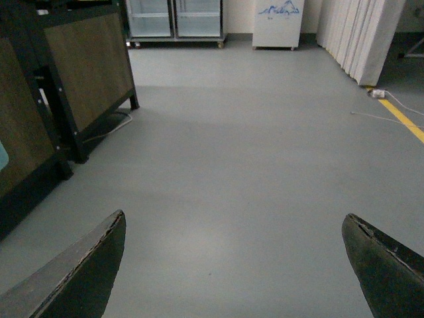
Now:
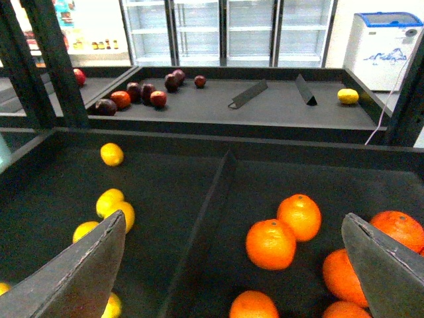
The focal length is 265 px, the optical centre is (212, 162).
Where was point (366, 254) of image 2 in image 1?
on the gripper
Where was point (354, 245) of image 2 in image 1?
on the gripper
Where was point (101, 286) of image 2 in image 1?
on the gripper
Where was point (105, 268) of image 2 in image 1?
on the gripper
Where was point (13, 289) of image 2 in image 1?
on the gripper
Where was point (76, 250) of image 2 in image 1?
on the gripper
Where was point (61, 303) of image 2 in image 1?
on the gripper
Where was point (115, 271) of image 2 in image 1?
on the gripper
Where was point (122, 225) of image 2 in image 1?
on the gripper
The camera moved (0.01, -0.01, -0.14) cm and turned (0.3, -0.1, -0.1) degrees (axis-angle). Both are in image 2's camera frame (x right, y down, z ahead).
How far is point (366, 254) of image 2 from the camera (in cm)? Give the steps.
Same point in image 1: it moves with the camera, so can't triangulate
Depth ≈ 8.7 cm
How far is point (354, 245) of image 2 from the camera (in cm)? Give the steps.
Same point in image 1: it moves with the camera, so can't triangulate
Depth ≈ 9.3 cm
